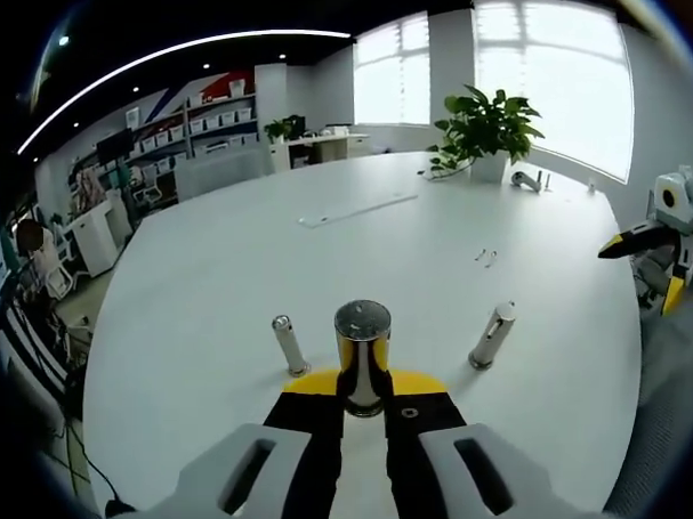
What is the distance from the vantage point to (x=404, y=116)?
2934mm

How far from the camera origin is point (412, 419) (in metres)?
0.06

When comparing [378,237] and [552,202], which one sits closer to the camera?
[378,237]

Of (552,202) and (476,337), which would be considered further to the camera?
(552,202)

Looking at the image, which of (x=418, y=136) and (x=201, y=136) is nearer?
(x=418, y=136)

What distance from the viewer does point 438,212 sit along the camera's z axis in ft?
1.57

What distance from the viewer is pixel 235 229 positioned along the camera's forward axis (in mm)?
465

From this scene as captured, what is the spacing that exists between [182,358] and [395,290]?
25.9cm

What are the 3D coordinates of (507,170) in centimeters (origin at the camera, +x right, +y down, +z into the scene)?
(81.1, -46.2, 96.7)

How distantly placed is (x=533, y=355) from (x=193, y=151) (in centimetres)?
531.7

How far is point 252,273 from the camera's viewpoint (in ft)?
1.08

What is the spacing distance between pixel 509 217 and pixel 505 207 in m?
0.08

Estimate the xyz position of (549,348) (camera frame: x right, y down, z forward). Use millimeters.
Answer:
(214, 94, 174)

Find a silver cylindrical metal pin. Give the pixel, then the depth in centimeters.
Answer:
(362, 346), 7.8 centimeters

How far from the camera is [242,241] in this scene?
0.42m

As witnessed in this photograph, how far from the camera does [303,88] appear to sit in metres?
4.31

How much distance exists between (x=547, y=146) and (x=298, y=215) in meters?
2.45

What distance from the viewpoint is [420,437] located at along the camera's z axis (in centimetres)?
5.2
